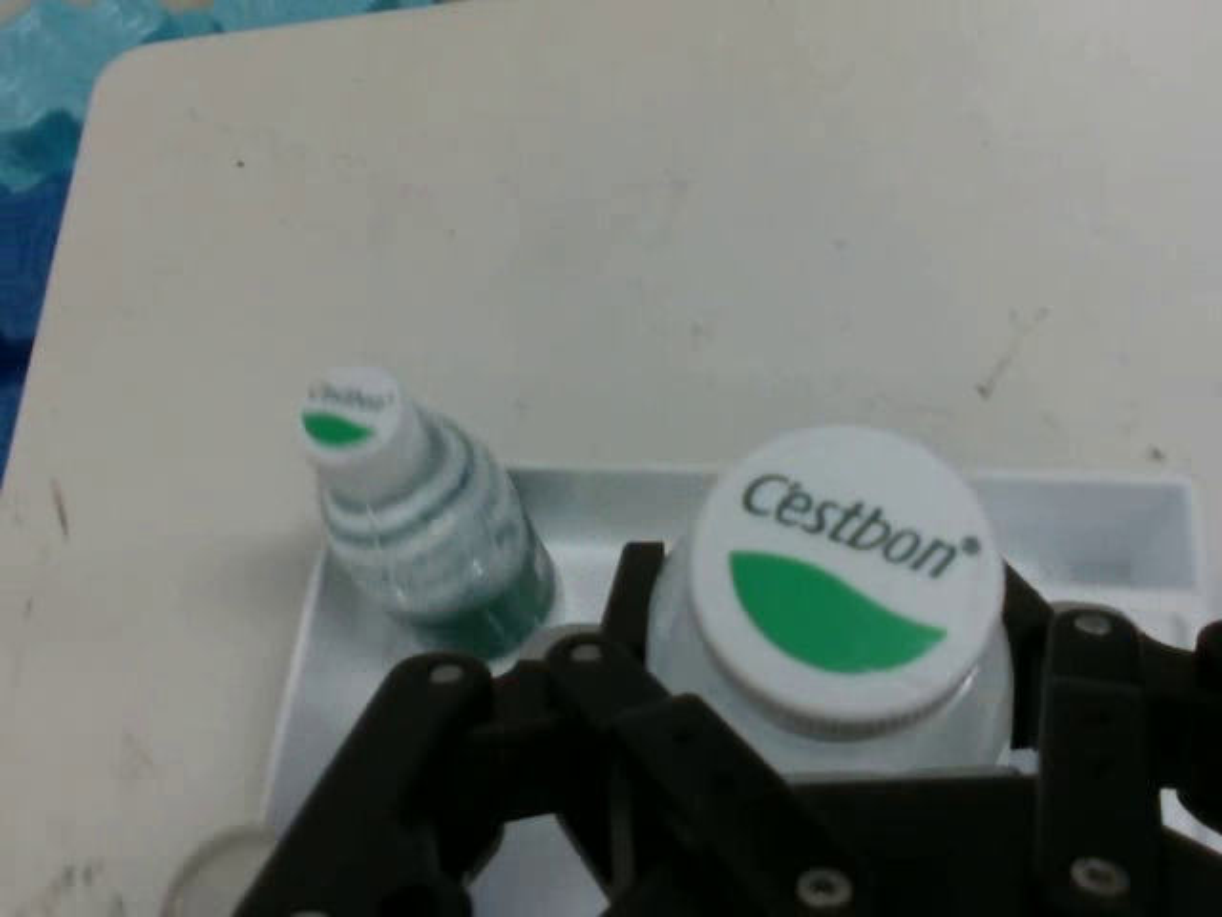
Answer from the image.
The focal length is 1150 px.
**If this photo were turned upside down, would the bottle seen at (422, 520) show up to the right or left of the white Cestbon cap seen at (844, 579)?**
right

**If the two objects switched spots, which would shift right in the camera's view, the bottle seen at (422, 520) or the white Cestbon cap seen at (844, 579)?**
the bottle

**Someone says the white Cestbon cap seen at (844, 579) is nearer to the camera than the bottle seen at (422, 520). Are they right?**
yes

